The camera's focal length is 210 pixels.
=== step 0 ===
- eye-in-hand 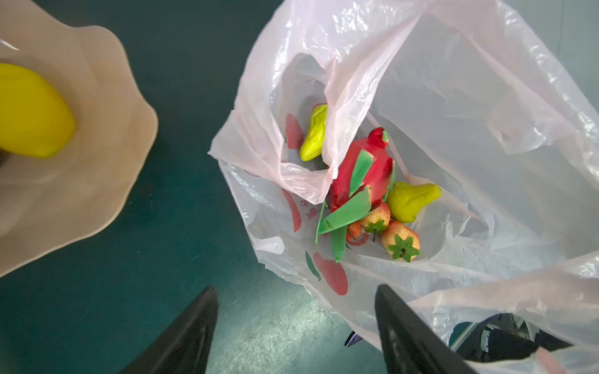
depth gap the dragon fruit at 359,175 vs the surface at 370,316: 69 mm.
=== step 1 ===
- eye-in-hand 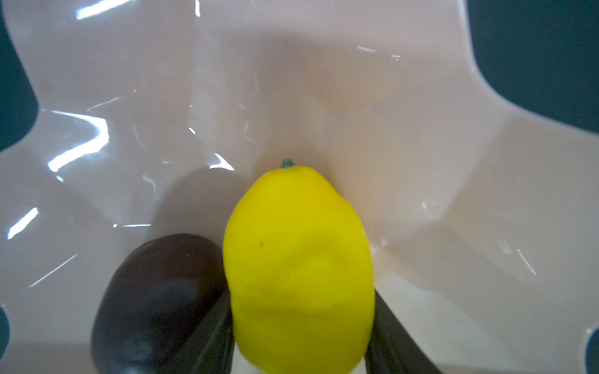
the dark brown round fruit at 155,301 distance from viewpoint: 83 mm.
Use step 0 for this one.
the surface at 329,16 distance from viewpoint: 134 mm.
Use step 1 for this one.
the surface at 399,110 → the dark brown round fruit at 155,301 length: 117 mm.
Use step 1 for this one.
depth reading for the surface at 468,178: 80 mm.
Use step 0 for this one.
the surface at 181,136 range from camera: 282 mm.
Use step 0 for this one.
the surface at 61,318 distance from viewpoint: 211 mm.
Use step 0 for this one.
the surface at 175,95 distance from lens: 288 mm.
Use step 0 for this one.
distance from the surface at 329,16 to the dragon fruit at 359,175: 183 mm.
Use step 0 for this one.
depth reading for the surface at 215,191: 286 mm.
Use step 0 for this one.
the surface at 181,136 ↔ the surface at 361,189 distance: 251 mm.
